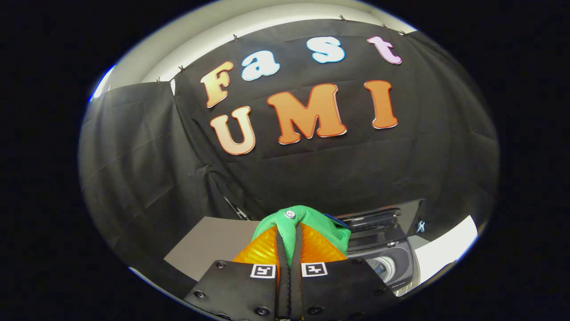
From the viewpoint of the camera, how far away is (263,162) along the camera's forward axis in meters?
0.908

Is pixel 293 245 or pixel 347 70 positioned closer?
pixel 293 245

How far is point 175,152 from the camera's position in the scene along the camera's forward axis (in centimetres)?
80.4

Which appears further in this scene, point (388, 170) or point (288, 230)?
point (388, 170)

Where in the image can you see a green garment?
(307, 223)

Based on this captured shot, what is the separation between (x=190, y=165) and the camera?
0.909 m

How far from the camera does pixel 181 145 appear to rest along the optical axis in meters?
0.845

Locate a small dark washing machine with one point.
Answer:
(392,263)

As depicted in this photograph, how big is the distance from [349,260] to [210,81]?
1148 millimetres

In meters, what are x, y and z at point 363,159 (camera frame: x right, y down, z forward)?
(0.430, -0.047, 0.762)

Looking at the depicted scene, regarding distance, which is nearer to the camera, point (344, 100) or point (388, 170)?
point (344, 100)

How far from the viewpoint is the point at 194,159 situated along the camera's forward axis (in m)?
0.940

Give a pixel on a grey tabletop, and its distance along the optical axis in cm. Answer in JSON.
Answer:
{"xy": [209, 249], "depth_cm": 33.1}

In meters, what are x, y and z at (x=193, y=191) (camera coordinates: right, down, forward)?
(-0.708, 0.210, 0.912)

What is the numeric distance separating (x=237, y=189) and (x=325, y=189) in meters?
0.683

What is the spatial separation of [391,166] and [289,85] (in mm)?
810

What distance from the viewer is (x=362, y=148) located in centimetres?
73.9

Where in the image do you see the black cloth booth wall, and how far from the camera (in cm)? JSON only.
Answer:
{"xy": [311, 169], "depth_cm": 85.5}

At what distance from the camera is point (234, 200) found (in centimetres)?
115.2

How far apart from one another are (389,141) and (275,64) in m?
0.821

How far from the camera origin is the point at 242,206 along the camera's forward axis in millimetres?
1181
